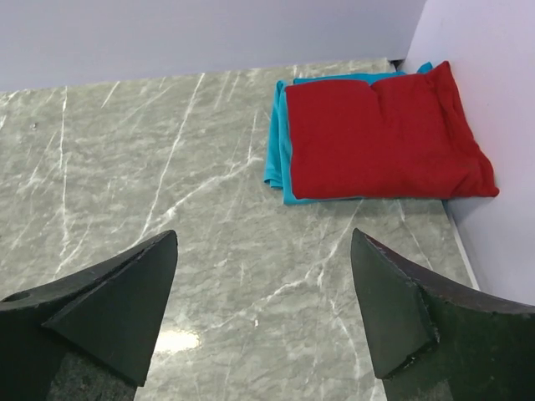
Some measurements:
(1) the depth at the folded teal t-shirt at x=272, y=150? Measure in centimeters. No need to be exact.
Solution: 47 centimeters
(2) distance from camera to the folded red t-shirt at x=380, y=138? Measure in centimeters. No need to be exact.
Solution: 41 centimeters
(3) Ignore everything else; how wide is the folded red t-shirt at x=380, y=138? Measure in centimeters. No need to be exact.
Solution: 23 centimeters
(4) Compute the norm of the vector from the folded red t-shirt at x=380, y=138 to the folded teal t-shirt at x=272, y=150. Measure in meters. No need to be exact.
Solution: 0.15 meters
